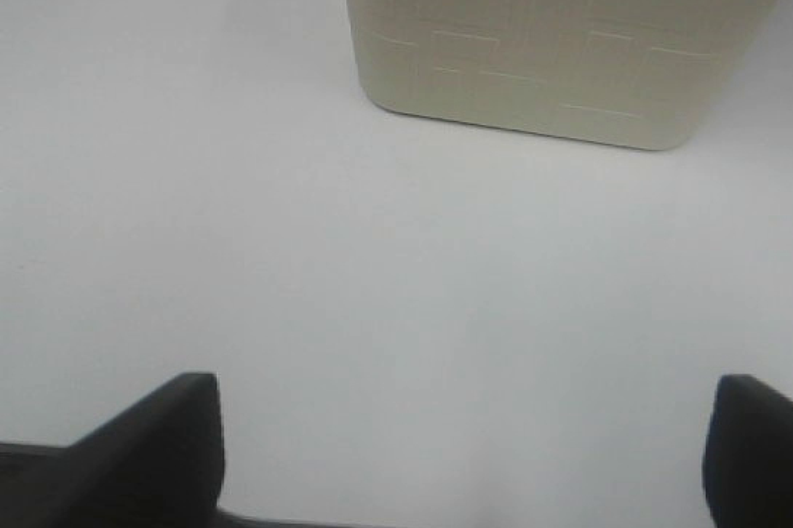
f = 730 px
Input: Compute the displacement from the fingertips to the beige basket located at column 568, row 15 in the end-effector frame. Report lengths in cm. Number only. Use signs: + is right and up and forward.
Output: (+6, +5, +28)
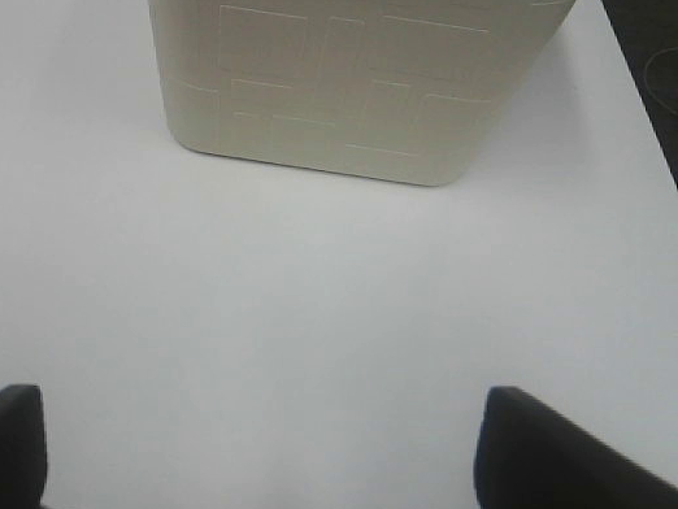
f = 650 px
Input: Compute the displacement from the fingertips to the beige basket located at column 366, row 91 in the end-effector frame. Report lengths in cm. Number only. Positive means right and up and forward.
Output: (+7, +3, +29)
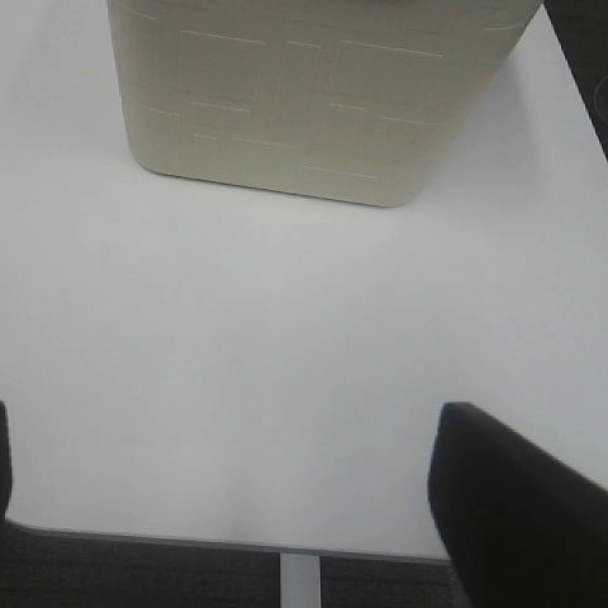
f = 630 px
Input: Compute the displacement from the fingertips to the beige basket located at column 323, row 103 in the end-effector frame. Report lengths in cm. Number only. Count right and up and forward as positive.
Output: (+7, +4, +29)
